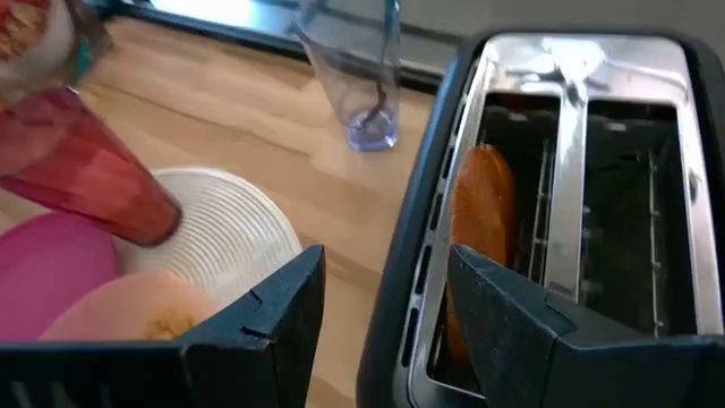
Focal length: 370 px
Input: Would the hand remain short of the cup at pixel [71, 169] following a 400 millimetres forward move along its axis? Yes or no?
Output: No.
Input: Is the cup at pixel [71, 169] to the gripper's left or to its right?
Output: Left.
